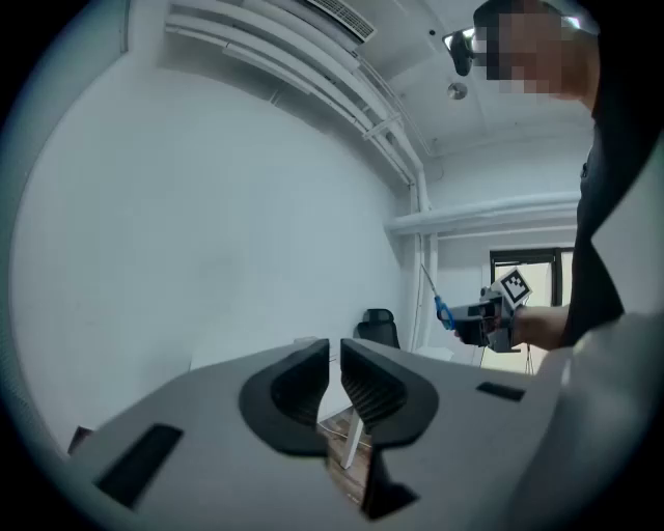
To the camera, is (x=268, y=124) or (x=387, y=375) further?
(x=268, y=124)

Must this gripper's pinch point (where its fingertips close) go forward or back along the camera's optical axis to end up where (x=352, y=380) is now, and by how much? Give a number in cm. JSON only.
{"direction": "back", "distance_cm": 1.8}

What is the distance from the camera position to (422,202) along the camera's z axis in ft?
4.863

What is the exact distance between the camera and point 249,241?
84.6cm

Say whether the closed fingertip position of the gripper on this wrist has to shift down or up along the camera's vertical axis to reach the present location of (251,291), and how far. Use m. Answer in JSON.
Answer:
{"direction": "down", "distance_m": 0.107}

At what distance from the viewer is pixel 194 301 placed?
64.1 cm

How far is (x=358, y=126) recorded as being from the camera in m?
1.157

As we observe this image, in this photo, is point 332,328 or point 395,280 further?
point 395,280

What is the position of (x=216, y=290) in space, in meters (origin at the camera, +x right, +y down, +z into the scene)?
(-0.617, 0.141, 0.719)

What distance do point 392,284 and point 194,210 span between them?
203.0 centimetres

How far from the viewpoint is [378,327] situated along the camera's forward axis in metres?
1.456

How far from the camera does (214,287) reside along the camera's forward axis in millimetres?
713

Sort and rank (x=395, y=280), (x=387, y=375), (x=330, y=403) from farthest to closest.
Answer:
(x=395, y=280), (x=330, y=403), (x=387, y=375)

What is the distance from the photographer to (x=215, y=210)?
28.12 inches

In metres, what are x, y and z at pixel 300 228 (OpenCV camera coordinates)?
(-0.223, -0.252, 1.073)

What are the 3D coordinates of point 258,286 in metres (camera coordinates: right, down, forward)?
(-0.435, 0.133, 0.876)

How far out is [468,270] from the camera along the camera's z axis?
147.1cm

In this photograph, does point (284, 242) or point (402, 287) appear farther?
point (402, 287)

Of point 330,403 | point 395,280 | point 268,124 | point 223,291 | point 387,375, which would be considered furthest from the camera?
point 395,280

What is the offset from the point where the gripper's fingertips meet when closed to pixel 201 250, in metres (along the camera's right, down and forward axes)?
(-0.683, -0.126, 0.564)

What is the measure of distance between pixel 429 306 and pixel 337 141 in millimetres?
2007

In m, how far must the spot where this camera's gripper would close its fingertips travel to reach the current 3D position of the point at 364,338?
1.391

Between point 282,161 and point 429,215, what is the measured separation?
1.439m

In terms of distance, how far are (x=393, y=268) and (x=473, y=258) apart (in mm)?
977

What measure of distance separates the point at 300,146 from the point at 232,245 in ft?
3.053

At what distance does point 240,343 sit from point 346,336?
88.8cm

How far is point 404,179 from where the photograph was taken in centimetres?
179.8
